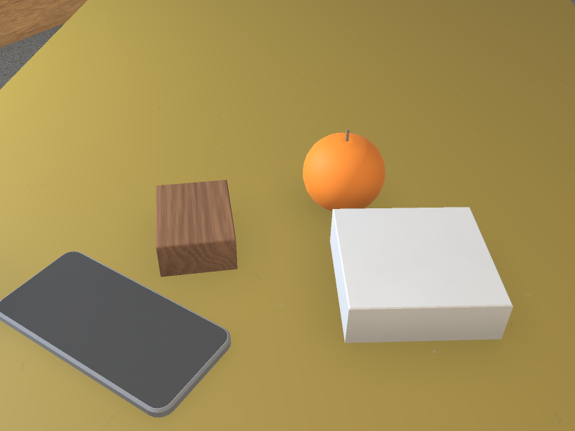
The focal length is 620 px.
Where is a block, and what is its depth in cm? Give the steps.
Location: (195, 228)
Opposite edges: (156, 231), (233, 223)
Size in pixels = √((233 - 156)² + (231 - 223)²) = 77 px
Actual size ≈ 5.6 cm
Depth = focal length × actual size / size in pixels = 620 × 5.6 / 77 = 45.1 cm
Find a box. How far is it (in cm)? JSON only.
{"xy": [415, 276], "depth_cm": 41.2}
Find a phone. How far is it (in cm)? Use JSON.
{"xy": [116, 331], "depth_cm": 40.4}
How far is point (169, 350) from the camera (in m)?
0.393
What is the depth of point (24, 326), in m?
0.406
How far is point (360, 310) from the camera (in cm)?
39.0
